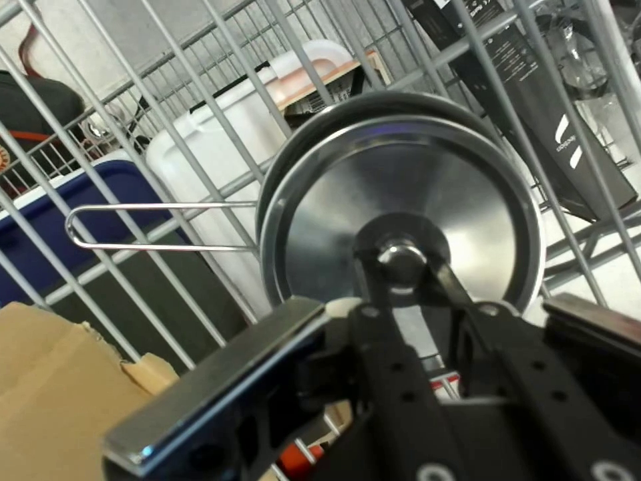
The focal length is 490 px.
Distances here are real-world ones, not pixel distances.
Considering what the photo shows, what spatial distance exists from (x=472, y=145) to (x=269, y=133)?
448 mm

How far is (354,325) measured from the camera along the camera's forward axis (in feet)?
0.399

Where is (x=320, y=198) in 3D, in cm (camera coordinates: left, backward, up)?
(0.0, -18.4, 1.6)

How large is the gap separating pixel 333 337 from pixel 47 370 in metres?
0.152

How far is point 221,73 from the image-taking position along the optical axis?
2.775 feet

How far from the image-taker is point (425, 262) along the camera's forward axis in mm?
165

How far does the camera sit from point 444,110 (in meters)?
0.186

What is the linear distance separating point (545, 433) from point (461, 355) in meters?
0.049

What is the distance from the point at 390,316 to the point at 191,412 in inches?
2.32

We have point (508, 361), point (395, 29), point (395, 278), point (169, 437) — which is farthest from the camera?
point (395, 29)

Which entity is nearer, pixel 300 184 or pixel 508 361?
pixel 508 361

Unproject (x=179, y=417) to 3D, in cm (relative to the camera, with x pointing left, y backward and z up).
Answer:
(2.5, -8.7, -3.1)

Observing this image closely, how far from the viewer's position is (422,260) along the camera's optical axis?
168 mm

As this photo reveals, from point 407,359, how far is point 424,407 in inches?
0.61

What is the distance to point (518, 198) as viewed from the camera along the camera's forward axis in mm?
181

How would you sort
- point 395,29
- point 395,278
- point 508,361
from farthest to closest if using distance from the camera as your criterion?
point 395,29
point 395,278
point 508,361

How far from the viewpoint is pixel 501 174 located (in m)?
0.178

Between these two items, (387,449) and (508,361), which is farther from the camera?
(508,361)

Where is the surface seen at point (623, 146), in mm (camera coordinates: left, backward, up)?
(-429, -694, 133)

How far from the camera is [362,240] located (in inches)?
7.24

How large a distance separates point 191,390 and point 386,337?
0.150ft

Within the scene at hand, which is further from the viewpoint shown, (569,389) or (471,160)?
(471,160)

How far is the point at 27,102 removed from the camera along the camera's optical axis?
0.806 meters
